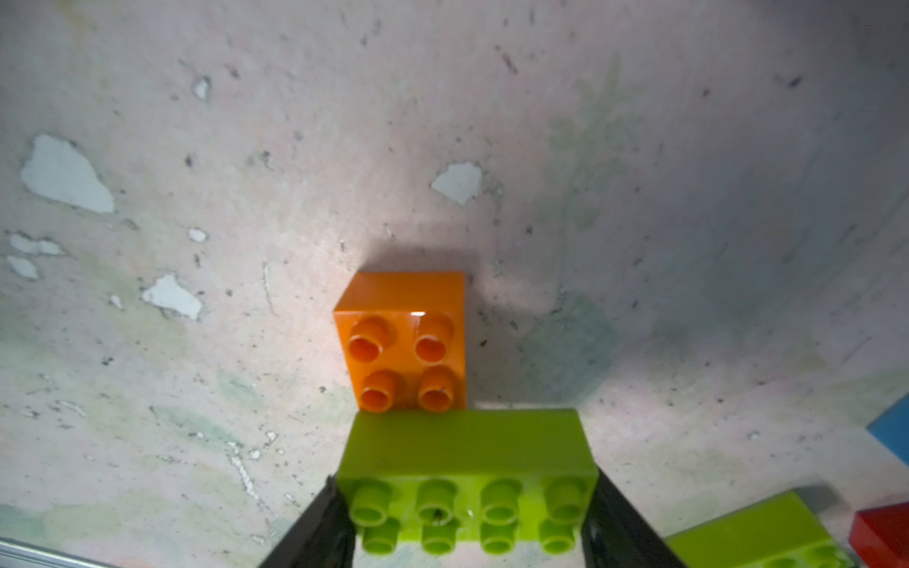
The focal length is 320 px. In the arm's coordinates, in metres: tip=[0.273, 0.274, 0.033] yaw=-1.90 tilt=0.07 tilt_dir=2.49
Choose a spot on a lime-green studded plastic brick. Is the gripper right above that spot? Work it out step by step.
Lime-green studded plastic brick: at (487, 476)
Where the gripper would land: (461, 475)
Error right in the image ≈ 0.006 m
Error up in the image ≈ 0.021 m
Image right, in the arm's axes = (cos(yaw), sin(yaw)) = (cos(-1.90), sin(-1.90)) = (-0.323, -0.946)
Image up, in the arm's axes = (-sin(yaw), cos(yaw)) = (0.946, -0.323)
Move = error right × image right + error up × image up = 0.006 × (-0.323, -0.946) + 0.021 × (0.946, -0.323) = (0.018, -0.012) m
Goal = tip + move = (0.273, 0.274) + (0.018, -0.012) = (0.291, 0.262) m
Distance to move = √(0.018² + (-0.012)²) = 0.022 m
Lined up (within 0.02 m)? 0.022 ≥ 0.02, so no
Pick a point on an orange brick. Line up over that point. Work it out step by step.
Orange brick: at (399, 312)
Where the gripper would land: (461, 475)
Error right in the image ≈ -0.014 m
Error up in the image ≈ 0.051 m
Image right, in the arm's axes = (cos(yaw), sin(yaw)) = (cos(-1.90), sin(-1.90)) = (-0.323, -0.946)
Image up, in the arm's axes = (-sin(yaw), cos(yaw)) = (0.946, -0.323)
Move = error right × image right + error up × image up = -0.014 × (-0.323, -0.946) + 0.051 × (0.946, -0.323) = (0.053, -0.003) m
Goal = tip + move = (0.273, 0.274) + (0.053, -0.003) = (0.326, 0.271) m
Distance to move = √(0.053² + (-0.003)²) = 0.053 m
Lined up before the move (within 0.02 m)? 0.053 ≥ 0.02, so no
